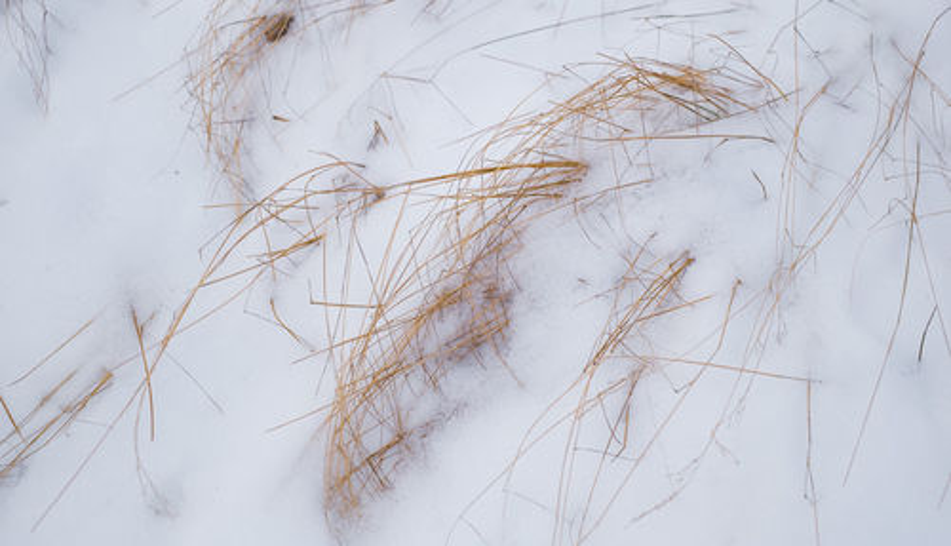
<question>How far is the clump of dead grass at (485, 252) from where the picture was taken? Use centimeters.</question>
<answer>58.1</answer>
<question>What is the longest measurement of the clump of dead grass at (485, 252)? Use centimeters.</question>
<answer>45.0</answer>
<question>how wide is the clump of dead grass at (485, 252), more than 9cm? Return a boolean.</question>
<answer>true</answer>
